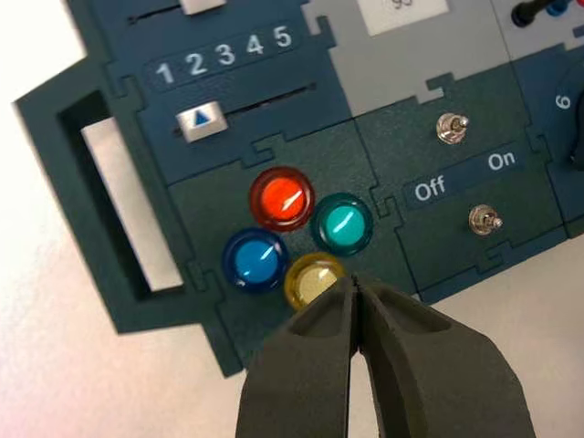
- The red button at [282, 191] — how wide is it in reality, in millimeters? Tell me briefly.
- In reality, the red button at [282, 191] is 31 millimeters wide.
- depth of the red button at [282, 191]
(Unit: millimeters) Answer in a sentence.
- Measured from the camera, the red button at [282, 191] is 191 millimeters away.
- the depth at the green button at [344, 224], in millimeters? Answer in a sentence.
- In this image, the depth of the green button at [344, 224] is roughly 197 millimeters.
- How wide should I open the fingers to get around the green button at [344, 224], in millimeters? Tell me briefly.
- For the green button at [344, 224], the width is 21 millimeters.
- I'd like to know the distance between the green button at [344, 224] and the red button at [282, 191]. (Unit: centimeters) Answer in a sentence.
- Measured point to point, the green button at [344, 224] and the red button at [282, 191] are 3.4 centimeters apart.
